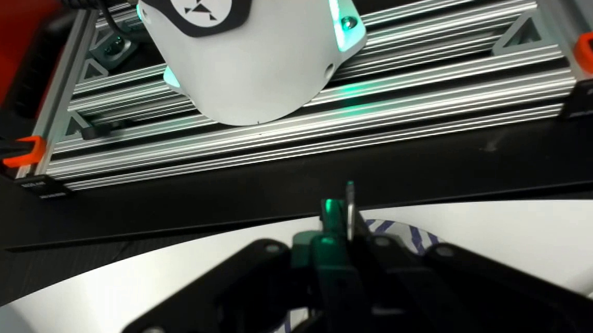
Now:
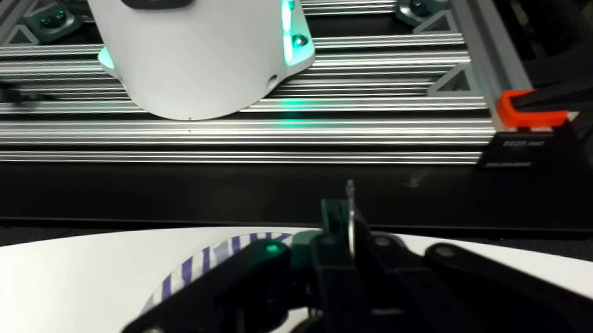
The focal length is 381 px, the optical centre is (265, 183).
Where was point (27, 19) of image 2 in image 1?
[93, 52]
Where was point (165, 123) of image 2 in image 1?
[236, 131]
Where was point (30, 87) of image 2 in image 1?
[112, 115]
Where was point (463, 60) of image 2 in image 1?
[528, 7]
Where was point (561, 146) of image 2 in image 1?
out of view
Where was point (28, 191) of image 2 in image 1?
[129, 208]
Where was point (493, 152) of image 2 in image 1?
[576, 102]
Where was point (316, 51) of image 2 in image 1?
[368, 29]
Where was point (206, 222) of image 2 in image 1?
[287, 215]
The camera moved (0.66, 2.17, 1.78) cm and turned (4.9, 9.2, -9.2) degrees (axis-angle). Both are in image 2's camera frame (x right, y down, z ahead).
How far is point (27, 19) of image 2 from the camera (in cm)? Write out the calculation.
In image 1: (93, 52)
Lens distortion: small
Without the rotation = (93, 52) rotated by (-4.9, -9.2, 9.2) degrees = (43, 46)
Parallax in y = 46 - 19 = 27 px
Pixels from centre = 46 - 183 = -137 px
Depth = (focal length * move down - pixels from centre * move ahead) / parallax = (381 * 2.17 - (-137) * 1.78) / 27 = (826.77 - (-243.86)) / 27 = 1070.63 / 27 = 39.7 cm
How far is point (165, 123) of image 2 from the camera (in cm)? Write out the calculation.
In image 1: (236, 131)
Lens distortion: small
Without the rotation = (236, 131) rotated by (-4.9, -9.2, 9.2) degrees = (180, 154)
Parallax in y = 154 - 123 = 31 px
Pixels from centre = 154 - 183 = -29 px
Depth = (focal length * move down - pixels from centre * move ahead) / parallax = (381 * 2.17 - (-29) * 1.78) / 31 = (826.77 - (-51.62)) / 31 = 878.39 / 31 = 28.3 cm
